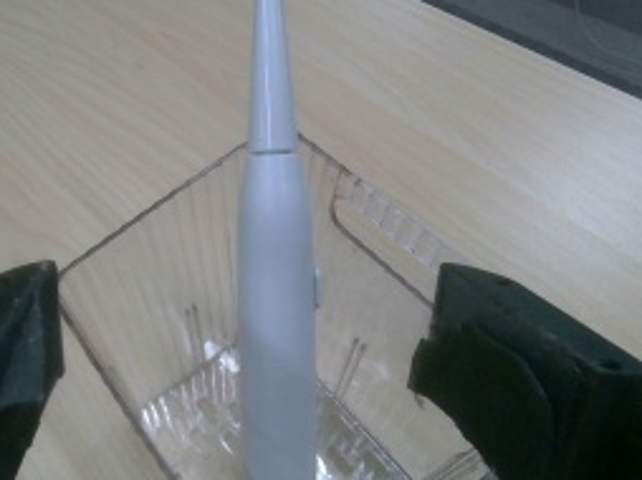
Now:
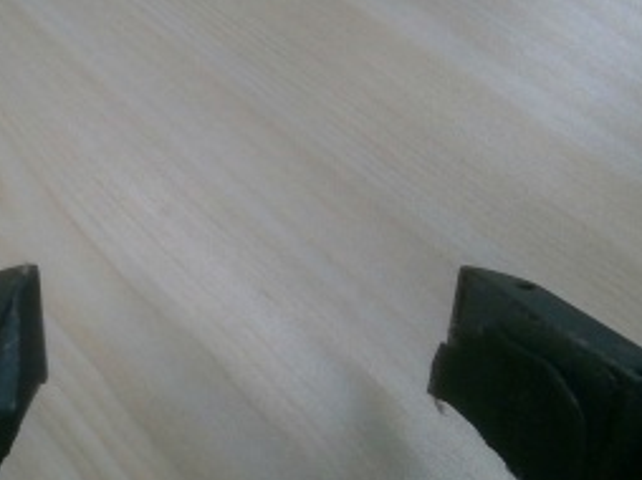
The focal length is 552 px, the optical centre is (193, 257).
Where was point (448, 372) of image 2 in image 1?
on the gripper
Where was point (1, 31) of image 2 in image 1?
out of view
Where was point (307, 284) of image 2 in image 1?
out of view
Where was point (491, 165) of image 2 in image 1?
out of view
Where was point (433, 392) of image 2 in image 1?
on the gripper
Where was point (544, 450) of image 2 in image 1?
on the gripper
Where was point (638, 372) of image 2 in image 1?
on the gripper
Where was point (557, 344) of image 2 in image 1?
on the gripper
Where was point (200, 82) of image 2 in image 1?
out of view
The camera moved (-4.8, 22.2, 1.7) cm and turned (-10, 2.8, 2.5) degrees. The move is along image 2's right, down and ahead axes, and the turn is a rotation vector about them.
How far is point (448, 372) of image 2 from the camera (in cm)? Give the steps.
In image 1: it moves with the camera, so can't triangulate
Estimated depth: about 9.4 cm
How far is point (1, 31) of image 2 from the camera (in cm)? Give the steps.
In image 1: out of view, so can't triangulate
Estimated depth: about 18.2 cm
